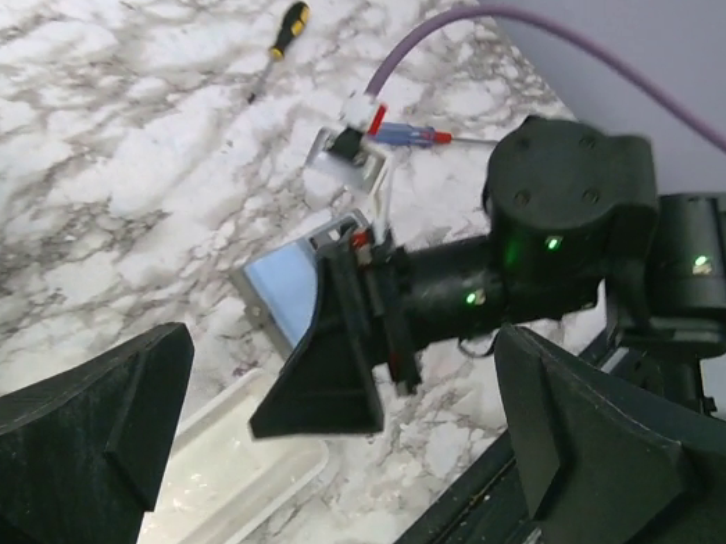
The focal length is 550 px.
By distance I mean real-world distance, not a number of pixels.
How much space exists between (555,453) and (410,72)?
663mm

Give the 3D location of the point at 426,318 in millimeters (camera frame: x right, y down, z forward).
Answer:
(35, 25, 298)

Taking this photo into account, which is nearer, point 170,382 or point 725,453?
point 725,453

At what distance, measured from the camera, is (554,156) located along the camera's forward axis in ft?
0.77

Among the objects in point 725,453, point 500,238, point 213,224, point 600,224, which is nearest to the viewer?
point 725,453

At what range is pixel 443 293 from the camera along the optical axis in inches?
11.59

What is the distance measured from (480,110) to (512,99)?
0.06 m

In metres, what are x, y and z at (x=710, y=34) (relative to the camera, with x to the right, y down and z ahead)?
(0.407, -0.279, 0.626)

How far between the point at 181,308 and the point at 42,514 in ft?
1.44

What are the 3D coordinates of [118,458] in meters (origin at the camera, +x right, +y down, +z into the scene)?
(-0.048, 0.037, 0.107)

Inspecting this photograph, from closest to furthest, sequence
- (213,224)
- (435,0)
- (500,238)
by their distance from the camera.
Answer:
(500,238)
(213,224)
(435,0)

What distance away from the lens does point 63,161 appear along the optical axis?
1.701ft

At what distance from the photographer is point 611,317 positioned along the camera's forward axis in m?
0.28

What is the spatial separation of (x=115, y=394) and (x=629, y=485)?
0.300ft

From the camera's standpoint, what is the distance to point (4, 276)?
46.8cm

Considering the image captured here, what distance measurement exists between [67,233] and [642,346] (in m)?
0.47

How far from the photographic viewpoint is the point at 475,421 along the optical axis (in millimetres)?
560

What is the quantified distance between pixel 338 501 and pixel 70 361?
26.3 cm

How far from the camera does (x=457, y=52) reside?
2.436 feet

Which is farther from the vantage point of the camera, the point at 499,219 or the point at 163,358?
the point at 499,219

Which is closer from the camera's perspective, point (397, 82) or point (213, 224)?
point (213, 224)

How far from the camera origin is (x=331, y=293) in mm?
279

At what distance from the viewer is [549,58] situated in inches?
30.80
